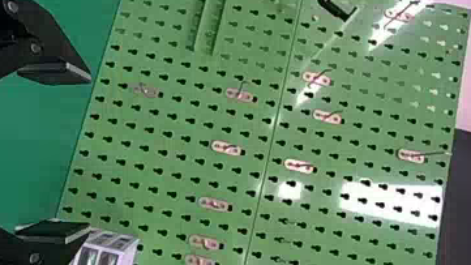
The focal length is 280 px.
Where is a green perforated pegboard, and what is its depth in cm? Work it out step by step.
Location: (325, 233)
Edges: (77, 150), (448, 150)
Size in pixels = 448 − 77 = 371 px
Physical size ≈ 100.7 cm
Distance = focal length × physical size / size in pixels = 280 × 100.7 / 371 = 76.0 cm
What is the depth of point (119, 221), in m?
0.720
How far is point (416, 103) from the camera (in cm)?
78.6
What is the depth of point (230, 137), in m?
0.755
